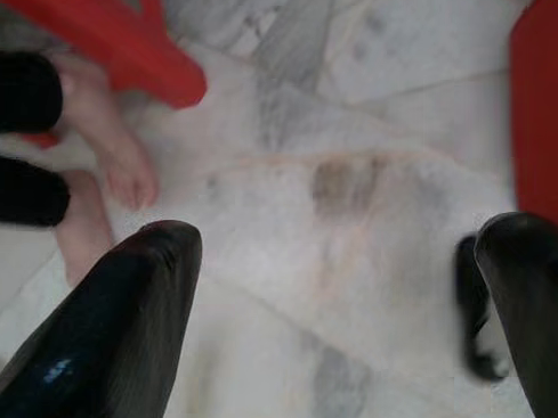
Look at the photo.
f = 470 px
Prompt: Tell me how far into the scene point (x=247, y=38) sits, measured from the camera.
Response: ~0.718 meters

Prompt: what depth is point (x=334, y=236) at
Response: ~0.656 meters

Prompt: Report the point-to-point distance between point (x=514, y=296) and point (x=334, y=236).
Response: ~0.574 meters

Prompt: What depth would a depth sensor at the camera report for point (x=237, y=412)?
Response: ~0.672 meters

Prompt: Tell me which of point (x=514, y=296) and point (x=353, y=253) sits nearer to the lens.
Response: point (x=514, y=296)

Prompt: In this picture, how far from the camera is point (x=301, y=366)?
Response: ~0.653 meters

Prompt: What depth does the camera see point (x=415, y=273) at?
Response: ~0.622 meters

